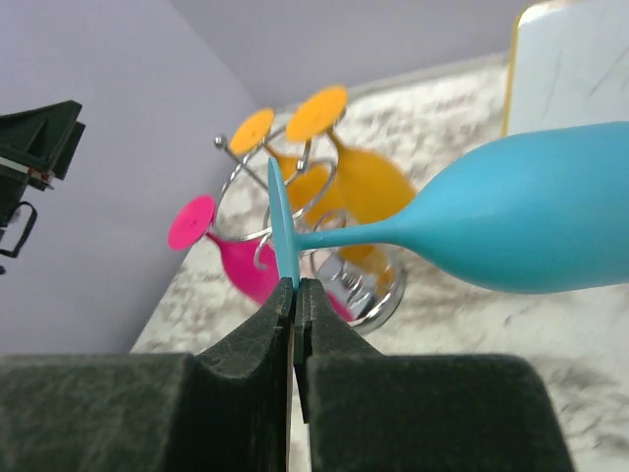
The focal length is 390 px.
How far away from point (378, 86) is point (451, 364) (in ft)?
2.92

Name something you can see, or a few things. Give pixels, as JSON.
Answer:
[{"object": "blue wine glass", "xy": [511, 221]}, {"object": "chrome wine glass rack", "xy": [330, 181]}]

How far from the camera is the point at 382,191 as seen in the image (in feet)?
1.38

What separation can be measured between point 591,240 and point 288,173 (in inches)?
16.21

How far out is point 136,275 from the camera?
0.86 metres

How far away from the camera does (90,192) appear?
2.571ft

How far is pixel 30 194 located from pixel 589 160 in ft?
2.79

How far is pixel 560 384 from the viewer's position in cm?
37.1

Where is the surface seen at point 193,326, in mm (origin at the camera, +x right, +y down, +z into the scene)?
(-237, 171, 743)

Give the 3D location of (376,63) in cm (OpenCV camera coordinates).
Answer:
(12.8, -37.0, 81.7)

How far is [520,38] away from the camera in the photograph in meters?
0.49

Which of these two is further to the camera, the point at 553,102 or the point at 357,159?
the point at 553,102

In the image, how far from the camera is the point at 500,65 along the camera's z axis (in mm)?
664

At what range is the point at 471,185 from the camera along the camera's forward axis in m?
0.16

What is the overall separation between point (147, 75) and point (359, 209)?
686 mm

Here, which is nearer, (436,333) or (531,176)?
(531,176)

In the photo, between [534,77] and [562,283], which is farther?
[534,77]

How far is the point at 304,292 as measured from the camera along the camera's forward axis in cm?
12.4
